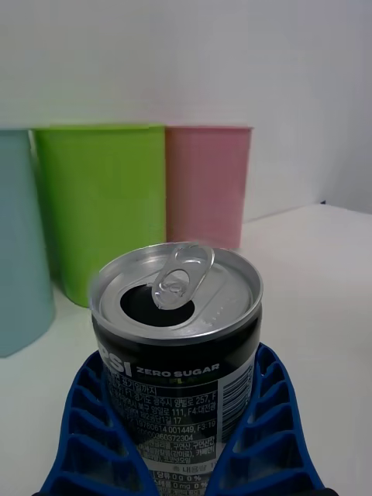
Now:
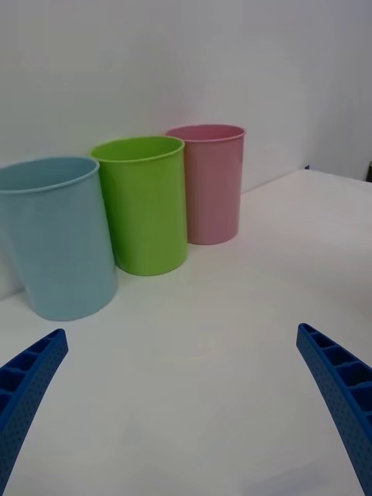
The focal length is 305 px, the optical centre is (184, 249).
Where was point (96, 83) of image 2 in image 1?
[56, 42]
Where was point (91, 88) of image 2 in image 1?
[48, 48]
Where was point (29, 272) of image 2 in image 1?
out of view
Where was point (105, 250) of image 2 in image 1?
[25, 260]
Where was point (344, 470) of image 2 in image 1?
out of view
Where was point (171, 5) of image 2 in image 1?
out of view
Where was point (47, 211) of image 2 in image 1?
out of view
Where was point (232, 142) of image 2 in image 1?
[234, 135]
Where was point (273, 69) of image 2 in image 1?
[288, 79]
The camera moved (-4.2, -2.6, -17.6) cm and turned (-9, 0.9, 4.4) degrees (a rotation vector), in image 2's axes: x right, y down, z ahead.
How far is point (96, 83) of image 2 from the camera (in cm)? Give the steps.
In image 1: (56, 42)
Lens distortion: small
Without the rotation = (56, 42) rotated by (9, -0.9, -4.4) degrees = (13, -26)
Disparity in y = -26 - 83 = -109 px
Pixels from centre = -26 - 249 = -275 px
Depth = (focal length * move down - pixels from centre * move ahead) / disparity = (305 * (-2.6) - (-275) * (-17.6)) / (-109) = (-793 - 4840) / (-109) = -5633 / (-109) = 51.7 cm
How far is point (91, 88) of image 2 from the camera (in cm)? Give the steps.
In image 1: (48, 48)
Lens distortion: small
Without the rotation = (48, 48) rotated by (9, -0.9, -4.4) degrees = (5, -18)
Disparity in y = -18 - 88 = -106 px
Pixels from centre = -18 - 249 = -267 px
Depth = (focal length * move down - pixels from centre * move ahead) / disparity = (305 * (-2.6) - (-267) * (-17.6)) / (-106) = (-793 - 4699.2) / (-106) = -5492.2 / (-106) = 51.8 cm
